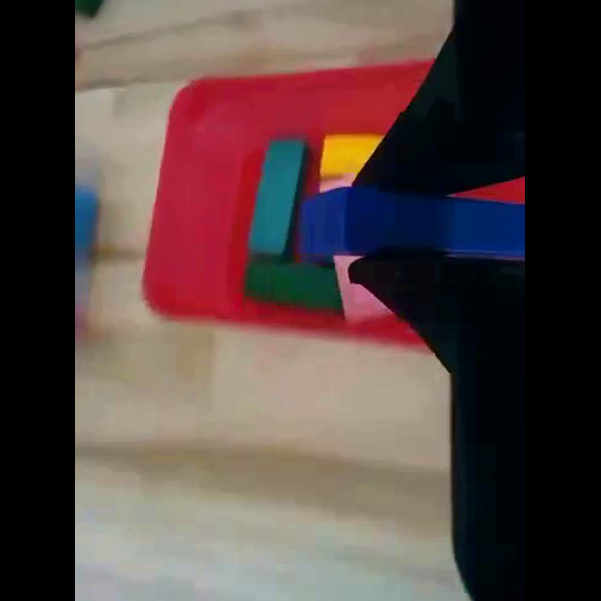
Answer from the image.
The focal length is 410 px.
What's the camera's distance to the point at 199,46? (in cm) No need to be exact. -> Approx. 28 cm.
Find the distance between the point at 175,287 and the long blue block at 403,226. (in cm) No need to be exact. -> Approx. 22 cm.
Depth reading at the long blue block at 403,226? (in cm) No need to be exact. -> Approx. 9 cm.
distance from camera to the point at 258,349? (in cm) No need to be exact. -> Approx. 25 cm.
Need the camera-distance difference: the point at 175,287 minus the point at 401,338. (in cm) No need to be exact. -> Approx. 5 cm.
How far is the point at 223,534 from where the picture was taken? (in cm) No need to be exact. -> Approx. 25 cm.
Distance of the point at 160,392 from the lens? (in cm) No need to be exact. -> Approx. 27 cm.
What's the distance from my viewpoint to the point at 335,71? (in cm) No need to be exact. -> Approx. 25 cm.
